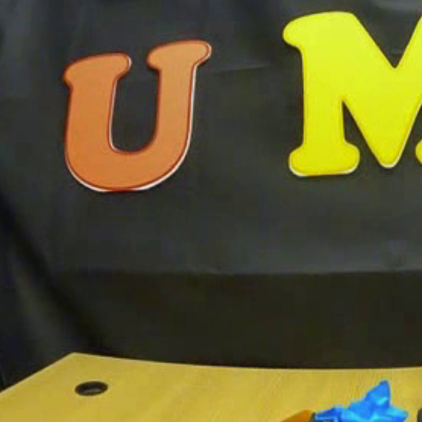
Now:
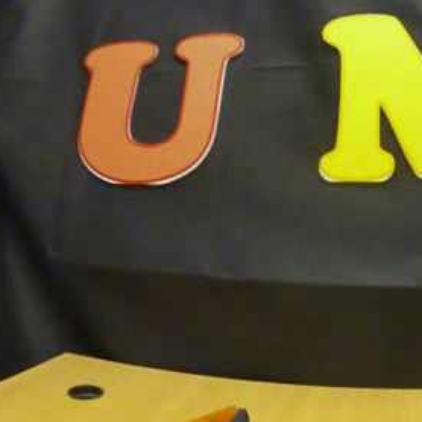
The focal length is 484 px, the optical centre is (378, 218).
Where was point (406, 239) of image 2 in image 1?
[376, 225]
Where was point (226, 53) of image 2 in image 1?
[195, 60]
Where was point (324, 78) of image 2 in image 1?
[287, 77]
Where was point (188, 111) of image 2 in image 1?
[164, 118]
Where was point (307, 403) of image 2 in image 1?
[294, 386]
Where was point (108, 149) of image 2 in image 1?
[93, 159]
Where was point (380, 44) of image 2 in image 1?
[338, 41]
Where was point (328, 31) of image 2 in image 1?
[289, 31]
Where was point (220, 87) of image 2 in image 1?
[192, 92]
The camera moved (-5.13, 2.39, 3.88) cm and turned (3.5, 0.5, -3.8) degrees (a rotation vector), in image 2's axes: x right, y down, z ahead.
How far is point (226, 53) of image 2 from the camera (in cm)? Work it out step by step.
Match in image 1: (195, 60)
Lens distortion: too large to triangulate
Estimated depth ≈ 69.3 cm
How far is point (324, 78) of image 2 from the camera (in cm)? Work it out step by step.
Match in image 1: (287, 77)
Lens distortion: too large to triangulate
Estimated depth ≈ 68.9 cm
